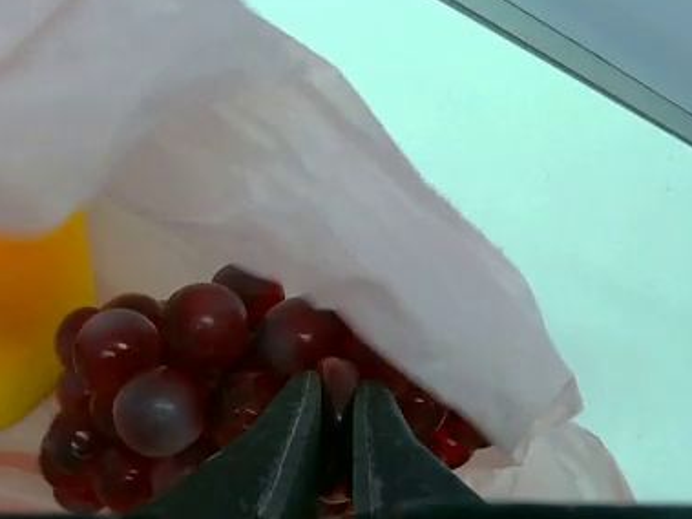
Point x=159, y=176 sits 8.0 inches from the camera.
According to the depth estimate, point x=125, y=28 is 7.6 inches from the camera.
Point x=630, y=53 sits 18.2 inches from the camera.
